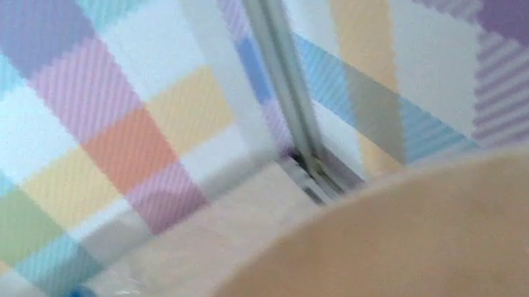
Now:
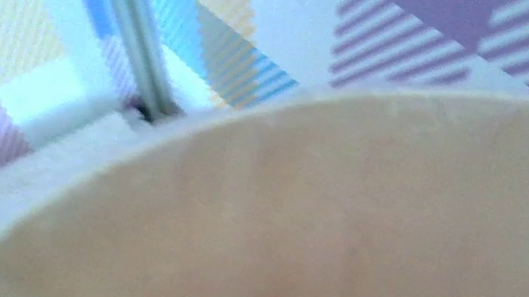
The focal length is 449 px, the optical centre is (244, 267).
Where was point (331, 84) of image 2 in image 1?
[476, 123]
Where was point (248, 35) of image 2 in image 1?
[393, 86]
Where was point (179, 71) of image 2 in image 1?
[329, 121]
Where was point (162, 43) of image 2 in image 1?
[313, 100]
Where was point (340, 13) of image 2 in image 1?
[479, 59]
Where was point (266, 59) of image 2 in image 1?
[411, 104]
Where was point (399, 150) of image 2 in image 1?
[527, 195]
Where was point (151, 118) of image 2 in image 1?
[305, 165]
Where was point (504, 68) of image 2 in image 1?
out of view
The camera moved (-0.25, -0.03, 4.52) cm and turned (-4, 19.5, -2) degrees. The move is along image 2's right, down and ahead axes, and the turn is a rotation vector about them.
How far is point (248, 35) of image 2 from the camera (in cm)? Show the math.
Same point in image 1: (393, 86)
Lens distortion: small
With the camera's turn undone = (393, 86) rotated by (4, -19.5, 2) degrees = (244, 62)
Disparity in y = 62 − 35 = 27 px
Pixels from centre = 62 − 267 = -205 px
Depth = (focal length × move down − pixels from centre × move ahead) / disparity = (449 × (-0.03) − (-205) × 4.52) / 27 = (-13.47 − (-926.6)) / 27 = 913.13 / 27 = 33.8 cm
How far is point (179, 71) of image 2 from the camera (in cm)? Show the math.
Same point in image 1: (329, 121)
Lens distortion: small
With the camera's turn undone = (329, 121) rotated by (4, -19.5, 2) degrees = (181, 87)
Disparity in y = 87 − 71 = 16 px
Pixels from centre = 87 − 267 = -180 px
Depth = (focal length × move down − pixels from centre × move ahead) / disparity = (449 × (-0.03) − (-180) × 4.52) / 16 = (-13.47 − (-813.6)) / 16 = 800.13 / 16 = 50.0 cm
